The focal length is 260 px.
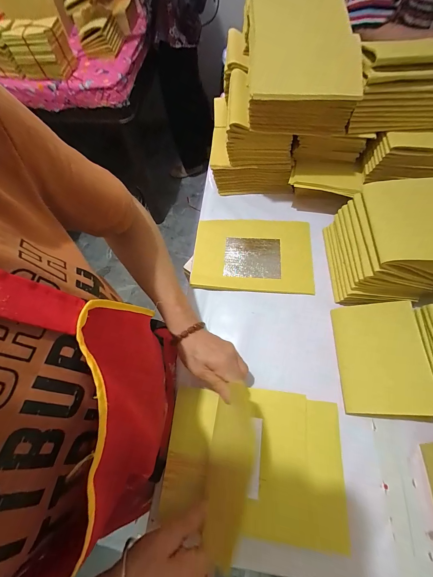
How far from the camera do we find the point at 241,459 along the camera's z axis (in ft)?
0.988

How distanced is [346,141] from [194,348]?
17.45 inches

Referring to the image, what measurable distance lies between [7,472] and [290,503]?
1.061 feet

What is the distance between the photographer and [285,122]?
424mm

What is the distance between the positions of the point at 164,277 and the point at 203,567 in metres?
0.307

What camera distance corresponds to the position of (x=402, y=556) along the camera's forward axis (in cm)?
30.5

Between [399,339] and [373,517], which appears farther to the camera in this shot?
[399,339]

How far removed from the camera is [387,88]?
1.233 feet

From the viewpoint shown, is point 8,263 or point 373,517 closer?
point 8,263

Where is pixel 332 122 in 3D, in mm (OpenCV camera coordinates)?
(188, -271, 418)

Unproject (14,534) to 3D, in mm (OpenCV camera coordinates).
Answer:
(-108, 132, 137)

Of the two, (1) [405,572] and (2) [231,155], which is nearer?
(1) [405,572]

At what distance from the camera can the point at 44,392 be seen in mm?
155

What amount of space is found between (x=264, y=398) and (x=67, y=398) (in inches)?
11.12

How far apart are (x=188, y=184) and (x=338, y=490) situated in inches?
75.16

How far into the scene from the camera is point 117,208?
27.4cm

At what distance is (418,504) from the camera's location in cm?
32.5

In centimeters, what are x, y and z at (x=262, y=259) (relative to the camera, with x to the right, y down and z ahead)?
(8.8, -5.6, 49.7)

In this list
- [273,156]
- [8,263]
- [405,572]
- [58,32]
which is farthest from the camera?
[58,32]

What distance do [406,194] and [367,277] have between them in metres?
0.141

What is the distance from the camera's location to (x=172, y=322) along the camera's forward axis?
345 millimetres

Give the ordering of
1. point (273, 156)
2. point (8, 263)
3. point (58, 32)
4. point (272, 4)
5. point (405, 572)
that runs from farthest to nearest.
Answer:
point (58, 32), point (272, 4), point (273, 156), point (405, 572), point (8, 263)

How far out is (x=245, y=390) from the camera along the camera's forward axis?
12.93 inches
